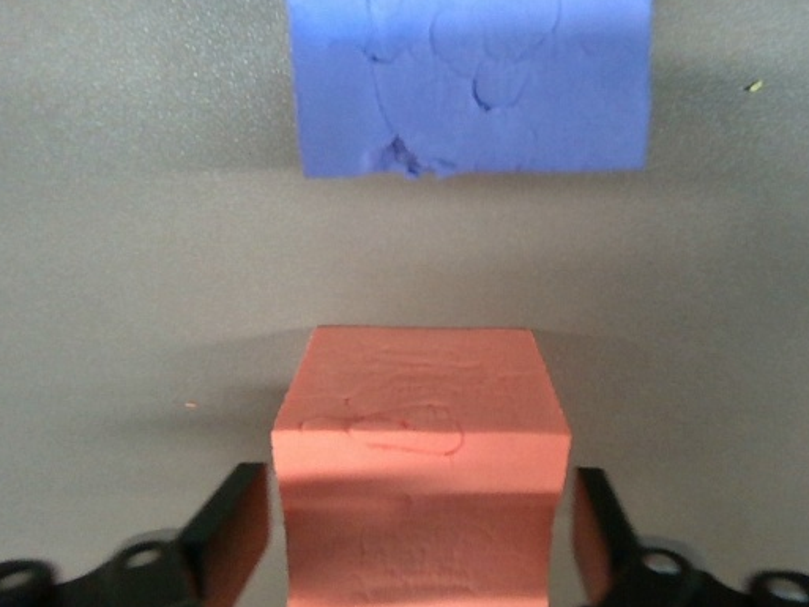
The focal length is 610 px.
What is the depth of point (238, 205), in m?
0.165
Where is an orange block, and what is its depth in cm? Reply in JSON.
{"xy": [421, 432], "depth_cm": 12.4}
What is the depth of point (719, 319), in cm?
18.2
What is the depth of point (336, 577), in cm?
13.2
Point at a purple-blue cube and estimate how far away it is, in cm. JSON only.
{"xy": [467, 30], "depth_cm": 10.1}
